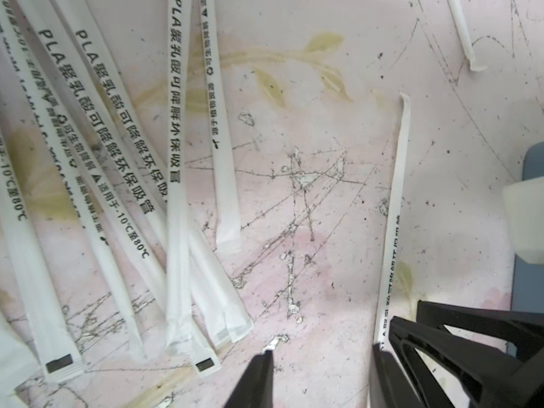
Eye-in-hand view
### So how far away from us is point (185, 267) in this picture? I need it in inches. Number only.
7.6

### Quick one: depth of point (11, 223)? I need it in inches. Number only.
6.8

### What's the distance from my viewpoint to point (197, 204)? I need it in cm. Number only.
19.4

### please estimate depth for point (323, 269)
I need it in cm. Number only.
21.8

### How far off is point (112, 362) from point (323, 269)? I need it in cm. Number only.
12.4

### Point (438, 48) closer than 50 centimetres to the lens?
Yes.

